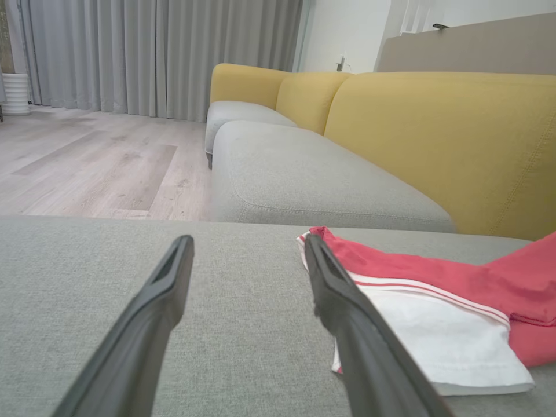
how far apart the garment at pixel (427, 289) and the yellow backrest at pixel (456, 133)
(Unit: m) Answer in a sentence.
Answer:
I get 0.69 metres.
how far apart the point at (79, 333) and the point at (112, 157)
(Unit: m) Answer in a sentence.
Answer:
I get 1.79 metres.
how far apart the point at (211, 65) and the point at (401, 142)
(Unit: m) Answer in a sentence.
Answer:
I get 2.85 metres.
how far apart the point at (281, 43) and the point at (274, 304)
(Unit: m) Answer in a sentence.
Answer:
I get 3.61 metres.
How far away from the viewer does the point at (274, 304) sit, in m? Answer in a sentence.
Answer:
It's roughly 0.25 metres from the lens.
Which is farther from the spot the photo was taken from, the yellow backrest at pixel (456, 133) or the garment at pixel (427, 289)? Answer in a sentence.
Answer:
I'd go with the yellow backrest.
